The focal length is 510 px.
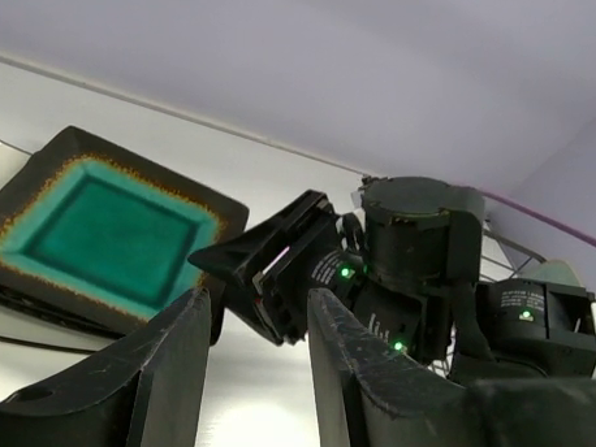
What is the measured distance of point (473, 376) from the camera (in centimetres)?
27.7

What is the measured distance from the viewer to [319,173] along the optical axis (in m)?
0.828

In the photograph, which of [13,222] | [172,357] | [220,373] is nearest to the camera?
[172,357]

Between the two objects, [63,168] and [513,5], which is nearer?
[63,168]

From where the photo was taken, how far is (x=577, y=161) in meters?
0.957

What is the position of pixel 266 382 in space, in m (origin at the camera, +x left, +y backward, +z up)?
(0.030, -0.475, -0.151)

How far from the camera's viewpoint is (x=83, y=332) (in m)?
0.396

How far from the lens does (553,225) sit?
97.3 cm

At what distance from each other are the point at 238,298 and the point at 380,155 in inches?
22.58

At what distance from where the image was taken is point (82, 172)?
47.1 cm

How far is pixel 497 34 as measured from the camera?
78.7 centimetres

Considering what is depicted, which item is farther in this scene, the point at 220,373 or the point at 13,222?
the point at 220,373

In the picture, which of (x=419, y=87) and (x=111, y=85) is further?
(x=419, y=87)

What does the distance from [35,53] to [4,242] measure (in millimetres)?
375

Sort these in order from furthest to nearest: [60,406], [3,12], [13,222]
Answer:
[3,12], [13,222], [60,406]

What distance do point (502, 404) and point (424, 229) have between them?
0.246 meters

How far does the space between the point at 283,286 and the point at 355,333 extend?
0.830ft

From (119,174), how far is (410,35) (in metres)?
0.484

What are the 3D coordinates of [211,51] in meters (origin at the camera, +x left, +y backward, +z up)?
(0.120, -0.704, 0.237)

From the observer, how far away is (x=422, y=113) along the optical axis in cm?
87.0

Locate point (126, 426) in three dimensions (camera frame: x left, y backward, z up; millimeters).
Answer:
(24, -69, -29)

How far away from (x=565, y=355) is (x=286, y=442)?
0.259m

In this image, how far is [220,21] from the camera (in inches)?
26.65
